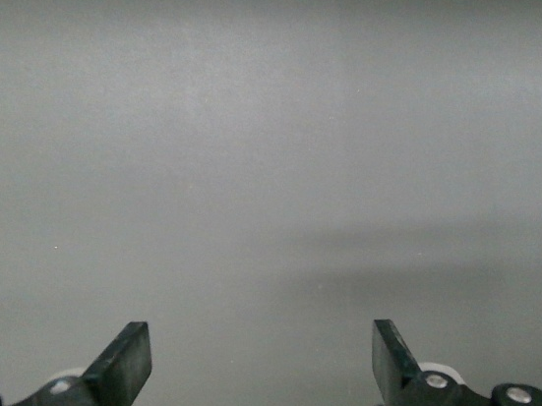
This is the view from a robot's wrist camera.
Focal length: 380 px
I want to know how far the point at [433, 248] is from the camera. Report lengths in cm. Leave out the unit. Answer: 56.5
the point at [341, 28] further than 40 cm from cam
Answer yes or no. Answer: yes
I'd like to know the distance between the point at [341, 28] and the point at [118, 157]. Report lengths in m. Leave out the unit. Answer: 0.368
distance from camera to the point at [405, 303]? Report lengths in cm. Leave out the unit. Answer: 58.0
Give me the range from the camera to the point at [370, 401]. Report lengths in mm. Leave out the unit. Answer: 606
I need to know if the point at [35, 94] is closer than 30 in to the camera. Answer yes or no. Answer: yes
